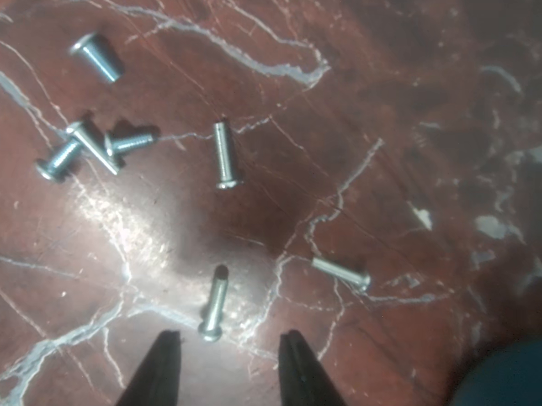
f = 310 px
**Question:** What's the spacing between the jaw tips and the pinched screw at column 209, row 329?
**Answer:** approximately 4cm

**Question:** What's the spacing between the jaw tips and the small silvery screw at column 358, row 280?
**Answer:** approximately 6cm

